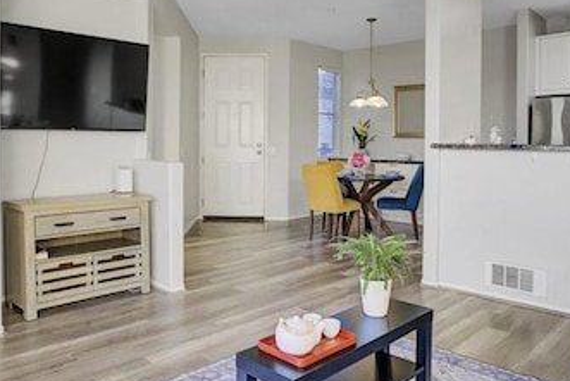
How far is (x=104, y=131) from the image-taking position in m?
3.80

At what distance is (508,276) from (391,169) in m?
3.32

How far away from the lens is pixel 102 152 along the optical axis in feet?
12.7

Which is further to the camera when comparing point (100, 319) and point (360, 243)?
point (100, 319)

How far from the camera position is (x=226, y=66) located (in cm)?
700

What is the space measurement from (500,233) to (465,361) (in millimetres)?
1378

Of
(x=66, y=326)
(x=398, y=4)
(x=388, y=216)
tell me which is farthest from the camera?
(x=388, y=216)

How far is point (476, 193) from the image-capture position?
3905 mm

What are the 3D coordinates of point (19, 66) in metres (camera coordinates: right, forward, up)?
(-1.71, 3.10, 0.80)

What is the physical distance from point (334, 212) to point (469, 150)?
2071mm

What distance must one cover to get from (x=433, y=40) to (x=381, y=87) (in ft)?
11.9

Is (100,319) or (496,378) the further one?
(100,319)

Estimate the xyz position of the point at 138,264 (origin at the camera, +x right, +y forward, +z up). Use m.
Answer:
(-1.07, 3.65, -0.53)

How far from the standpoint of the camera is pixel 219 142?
280 inches

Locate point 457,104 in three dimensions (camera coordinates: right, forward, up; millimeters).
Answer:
(1432, 4258, 733)

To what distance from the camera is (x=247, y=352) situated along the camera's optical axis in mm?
1703

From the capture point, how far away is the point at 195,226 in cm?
655

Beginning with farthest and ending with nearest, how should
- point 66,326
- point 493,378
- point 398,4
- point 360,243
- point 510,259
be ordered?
point 398,4, point 510,259, point 66,326, point 493,378, point 360,243

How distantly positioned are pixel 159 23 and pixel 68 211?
98.0 inches

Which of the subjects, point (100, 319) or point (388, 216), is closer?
point (100, 319)

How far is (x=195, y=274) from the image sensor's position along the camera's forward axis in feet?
14.0

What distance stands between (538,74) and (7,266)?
574 cm

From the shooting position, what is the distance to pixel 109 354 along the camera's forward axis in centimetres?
268
